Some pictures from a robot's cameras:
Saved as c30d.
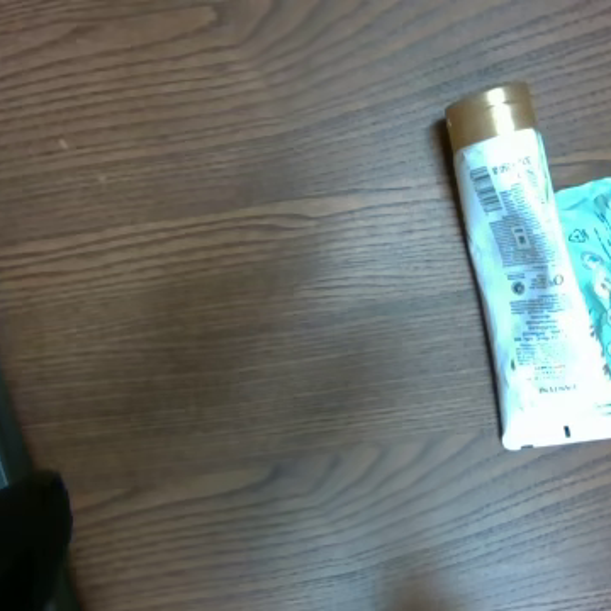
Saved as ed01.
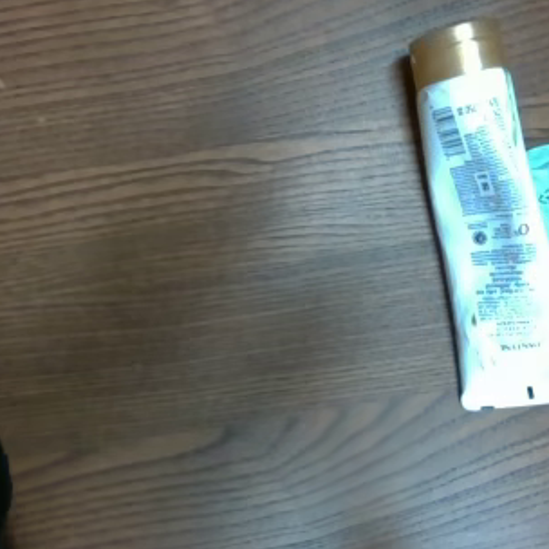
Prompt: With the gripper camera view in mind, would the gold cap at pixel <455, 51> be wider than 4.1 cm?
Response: No

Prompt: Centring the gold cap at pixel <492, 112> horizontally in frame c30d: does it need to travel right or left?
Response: Left

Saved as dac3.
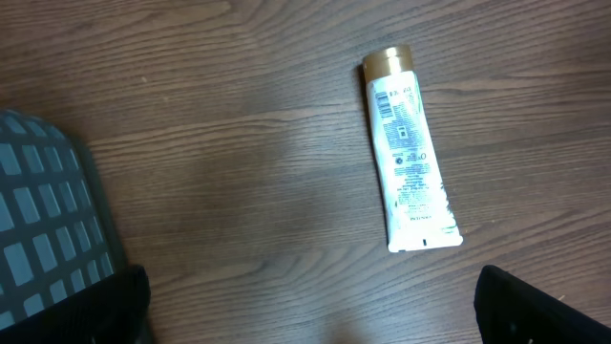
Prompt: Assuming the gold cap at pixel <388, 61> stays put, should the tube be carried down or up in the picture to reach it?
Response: Up

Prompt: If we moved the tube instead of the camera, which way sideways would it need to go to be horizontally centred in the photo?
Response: Left

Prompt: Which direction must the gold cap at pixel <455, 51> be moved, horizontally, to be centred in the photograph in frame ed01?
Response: Left

